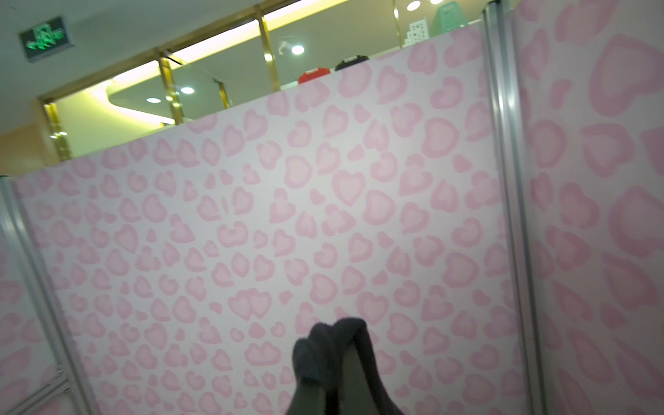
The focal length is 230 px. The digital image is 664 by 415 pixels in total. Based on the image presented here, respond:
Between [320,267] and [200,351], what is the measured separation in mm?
410

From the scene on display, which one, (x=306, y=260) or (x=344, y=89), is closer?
(x=344, y=89)

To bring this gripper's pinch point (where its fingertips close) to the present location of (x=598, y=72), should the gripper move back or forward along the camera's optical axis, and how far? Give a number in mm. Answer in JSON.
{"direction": "forward", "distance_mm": 172}

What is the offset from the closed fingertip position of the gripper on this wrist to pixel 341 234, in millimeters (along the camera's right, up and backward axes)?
(27, -7, -425)

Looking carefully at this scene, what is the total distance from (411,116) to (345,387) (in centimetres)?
47.4

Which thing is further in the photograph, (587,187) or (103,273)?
(103,273)

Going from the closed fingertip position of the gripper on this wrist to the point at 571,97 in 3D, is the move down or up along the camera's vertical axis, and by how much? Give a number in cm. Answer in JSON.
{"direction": "up", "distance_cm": 18.5}

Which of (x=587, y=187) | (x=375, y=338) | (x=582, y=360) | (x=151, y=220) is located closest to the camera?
(x=587, y=187)

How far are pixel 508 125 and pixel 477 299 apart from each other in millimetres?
322

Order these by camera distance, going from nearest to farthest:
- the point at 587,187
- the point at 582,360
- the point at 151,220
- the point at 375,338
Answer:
1. the point at 587,187
2. the point at 582,360
3. the point at 375,338
4. the point at 151,220

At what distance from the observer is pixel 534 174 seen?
1.284 ft

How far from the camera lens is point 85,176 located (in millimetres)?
598

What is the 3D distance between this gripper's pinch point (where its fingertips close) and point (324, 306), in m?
0.49

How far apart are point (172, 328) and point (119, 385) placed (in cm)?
27.1

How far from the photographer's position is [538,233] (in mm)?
406

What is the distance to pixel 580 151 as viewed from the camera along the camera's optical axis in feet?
1.00

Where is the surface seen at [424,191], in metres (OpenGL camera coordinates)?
(0.191, 0.029, -0.473)

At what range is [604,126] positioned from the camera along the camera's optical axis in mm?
270

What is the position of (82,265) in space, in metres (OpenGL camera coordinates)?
(-0.683, -0.150, -0.640)

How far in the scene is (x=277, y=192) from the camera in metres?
0.53

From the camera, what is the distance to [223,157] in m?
0.54

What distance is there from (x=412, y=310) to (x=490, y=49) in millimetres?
489

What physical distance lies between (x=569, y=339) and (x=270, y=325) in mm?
585

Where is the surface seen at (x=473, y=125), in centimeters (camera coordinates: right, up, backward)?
(27.1, 14.4, -43.8)

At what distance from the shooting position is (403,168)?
0.47m

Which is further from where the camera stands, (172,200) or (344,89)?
(172,200)

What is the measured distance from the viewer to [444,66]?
17.06 inches
